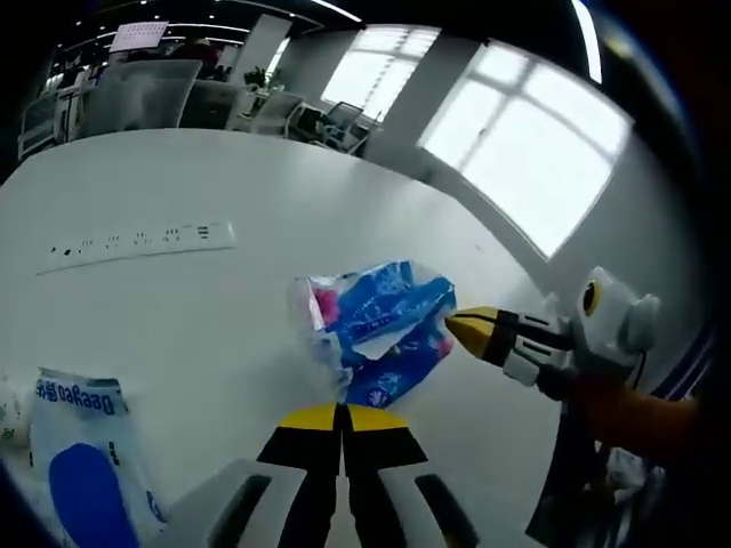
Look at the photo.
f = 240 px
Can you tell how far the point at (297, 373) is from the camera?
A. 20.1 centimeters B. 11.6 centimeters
A.
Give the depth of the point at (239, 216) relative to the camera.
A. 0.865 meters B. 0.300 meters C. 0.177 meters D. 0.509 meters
B.
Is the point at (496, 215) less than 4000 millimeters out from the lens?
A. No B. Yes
B.
